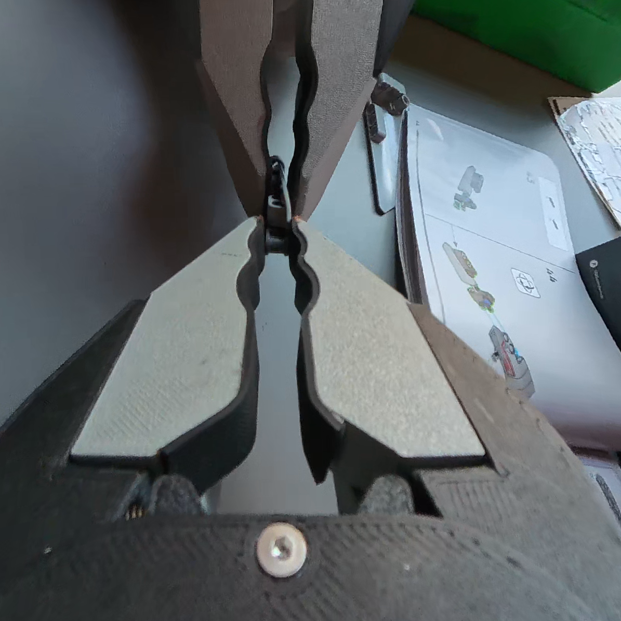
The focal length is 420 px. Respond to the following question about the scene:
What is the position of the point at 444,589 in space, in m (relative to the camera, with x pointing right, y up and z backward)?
(0.014, -0.030, -0.052)

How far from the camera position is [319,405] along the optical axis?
0.075 metres

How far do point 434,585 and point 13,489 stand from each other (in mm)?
57

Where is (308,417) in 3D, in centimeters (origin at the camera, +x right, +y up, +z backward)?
(-0.1, -1.8, -7.9)

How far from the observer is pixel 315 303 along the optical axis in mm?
96

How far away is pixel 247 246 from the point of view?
0.376ft

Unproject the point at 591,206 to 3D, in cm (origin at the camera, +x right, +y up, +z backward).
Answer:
(19.5, 7.7, -30.4)

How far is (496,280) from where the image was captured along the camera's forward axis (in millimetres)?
226

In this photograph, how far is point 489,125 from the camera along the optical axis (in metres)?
0.286

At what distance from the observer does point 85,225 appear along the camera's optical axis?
0.540 feet

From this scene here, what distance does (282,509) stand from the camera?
17.0cm

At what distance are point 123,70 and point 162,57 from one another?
0.023 metres

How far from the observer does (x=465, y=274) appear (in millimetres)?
216

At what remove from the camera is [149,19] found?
20.2 centimetres
